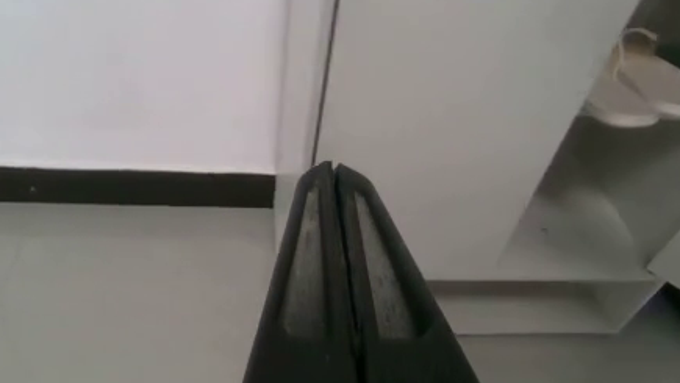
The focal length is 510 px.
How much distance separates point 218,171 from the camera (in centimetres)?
88.5

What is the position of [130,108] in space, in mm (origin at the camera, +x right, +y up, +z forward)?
(-336, 133, 784)

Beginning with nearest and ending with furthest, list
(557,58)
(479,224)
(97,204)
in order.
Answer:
(557,58)
(479,224)
(97,204)

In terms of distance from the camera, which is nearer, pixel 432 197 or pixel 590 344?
pixel 432 197

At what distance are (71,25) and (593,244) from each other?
85.6 centimetres

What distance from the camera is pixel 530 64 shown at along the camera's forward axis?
52.1cm

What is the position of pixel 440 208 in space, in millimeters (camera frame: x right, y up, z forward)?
(122, -21, 639)

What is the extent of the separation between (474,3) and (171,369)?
0.619m

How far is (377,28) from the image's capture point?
0.459 m

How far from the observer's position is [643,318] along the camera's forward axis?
966mm

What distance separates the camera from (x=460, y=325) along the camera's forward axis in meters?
0.863

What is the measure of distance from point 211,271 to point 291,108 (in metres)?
0.342

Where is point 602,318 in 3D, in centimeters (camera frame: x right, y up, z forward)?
(46.5, -22.6, 93.5)

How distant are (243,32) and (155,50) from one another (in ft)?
0.437

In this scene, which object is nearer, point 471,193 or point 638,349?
point 471,193

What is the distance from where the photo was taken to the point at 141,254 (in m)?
0.838

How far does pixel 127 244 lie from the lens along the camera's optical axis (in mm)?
844

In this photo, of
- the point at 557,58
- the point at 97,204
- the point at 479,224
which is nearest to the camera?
the point at 557,58

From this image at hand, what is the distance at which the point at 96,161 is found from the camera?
32.73 inches

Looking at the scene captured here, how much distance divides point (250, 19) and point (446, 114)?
34.8 cm

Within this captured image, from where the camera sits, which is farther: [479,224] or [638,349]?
[638,349]

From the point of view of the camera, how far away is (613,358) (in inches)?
35.31

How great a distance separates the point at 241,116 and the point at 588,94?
1.643 ft
